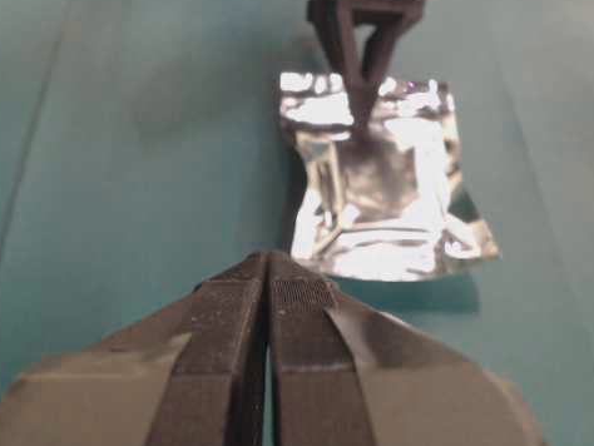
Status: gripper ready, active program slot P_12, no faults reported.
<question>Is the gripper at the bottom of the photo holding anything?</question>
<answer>No, its jaws look closed with nothing held between them.</answer>
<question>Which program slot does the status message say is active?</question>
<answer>The active program slot is P_12.</answer>
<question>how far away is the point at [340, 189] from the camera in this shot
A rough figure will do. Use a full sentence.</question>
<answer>Relative to the camera, the point at [340, 189] sits at a depth of 19 inches.</answer>
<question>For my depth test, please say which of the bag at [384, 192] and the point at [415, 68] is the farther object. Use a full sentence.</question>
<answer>Given the bag at [384, 192] and the point at [415, 68], the farther one from the lens is the point at [415, 68].</answer>
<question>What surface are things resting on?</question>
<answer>A flat blue-green surface</answer>
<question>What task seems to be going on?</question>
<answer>Handling a shiny foil packet</answer>
